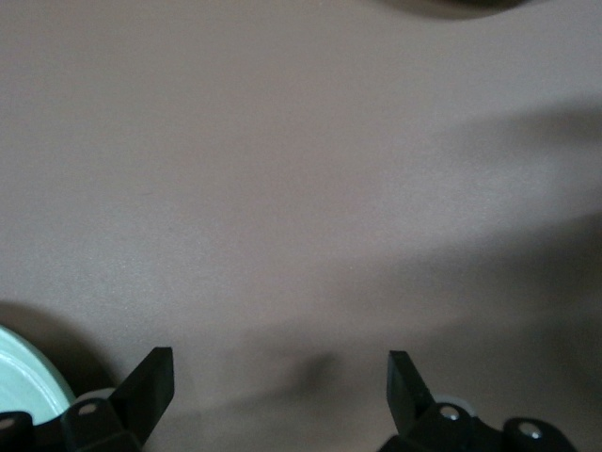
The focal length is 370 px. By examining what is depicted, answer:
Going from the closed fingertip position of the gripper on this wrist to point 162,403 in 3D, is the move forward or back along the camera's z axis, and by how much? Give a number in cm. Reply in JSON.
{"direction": "back", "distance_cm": 2.5}

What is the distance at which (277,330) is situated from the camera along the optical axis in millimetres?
209

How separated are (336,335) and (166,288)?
0.103 metres

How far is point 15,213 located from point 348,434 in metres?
0.237

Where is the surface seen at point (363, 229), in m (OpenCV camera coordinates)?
(0.035, 0.000, 0.215)

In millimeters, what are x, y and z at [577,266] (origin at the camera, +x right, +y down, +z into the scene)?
(159, 21, 210)

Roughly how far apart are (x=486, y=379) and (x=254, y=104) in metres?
0.211

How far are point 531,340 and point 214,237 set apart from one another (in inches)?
7.56

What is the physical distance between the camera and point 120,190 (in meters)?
0.221

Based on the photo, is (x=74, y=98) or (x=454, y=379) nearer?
(x=454, y=379)

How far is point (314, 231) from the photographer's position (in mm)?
216

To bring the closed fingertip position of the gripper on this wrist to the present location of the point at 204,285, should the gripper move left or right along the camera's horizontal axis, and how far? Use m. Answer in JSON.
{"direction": "left", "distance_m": 0.048}

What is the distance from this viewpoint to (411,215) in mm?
216

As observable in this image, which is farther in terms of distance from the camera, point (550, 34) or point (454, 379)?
point (550, 34)

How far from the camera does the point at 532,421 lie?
3.83 inches

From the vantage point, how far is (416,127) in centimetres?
22.2

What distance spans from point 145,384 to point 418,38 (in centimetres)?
23.9

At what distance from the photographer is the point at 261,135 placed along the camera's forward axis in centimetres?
22.3

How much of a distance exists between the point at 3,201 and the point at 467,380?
0.295m

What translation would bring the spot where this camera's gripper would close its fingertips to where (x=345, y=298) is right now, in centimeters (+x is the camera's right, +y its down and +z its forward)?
(3.4, -2.3, 4.6)

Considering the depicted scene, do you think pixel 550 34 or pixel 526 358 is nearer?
pixel 526 358

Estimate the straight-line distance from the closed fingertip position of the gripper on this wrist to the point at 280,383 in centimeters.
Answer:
4.9

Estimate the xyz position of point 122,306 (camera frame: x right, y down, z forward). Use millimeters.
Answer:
(-106, 45, 213)

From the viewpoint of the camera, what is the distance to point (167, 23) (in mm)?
233

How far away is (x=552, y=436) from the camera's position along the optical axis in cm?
9.4
